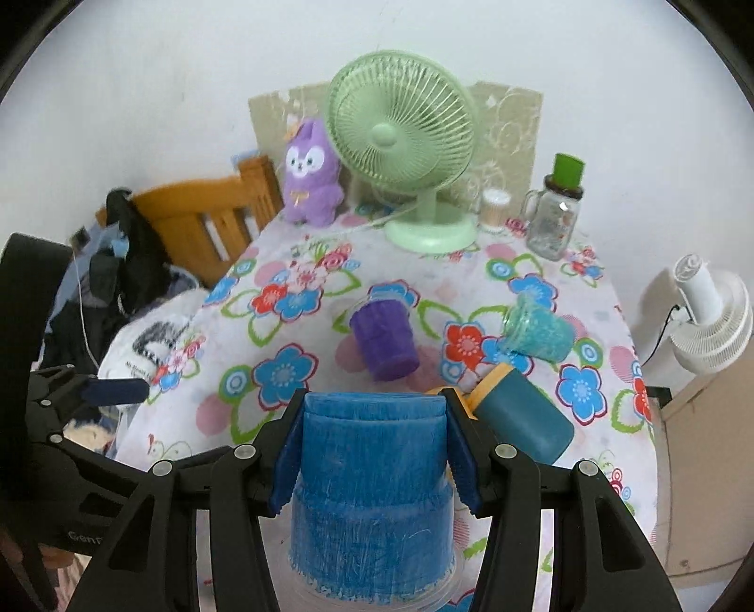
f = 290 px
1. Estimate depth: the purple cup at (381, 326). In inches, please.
12.0
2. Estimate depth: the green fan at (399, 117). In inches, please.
11.1
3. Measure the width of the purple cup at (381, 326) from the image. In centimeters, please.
6.0
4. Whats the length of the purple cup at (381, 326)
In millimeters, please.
90
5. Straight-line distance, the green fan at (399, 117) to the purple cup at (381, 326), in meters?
0.249
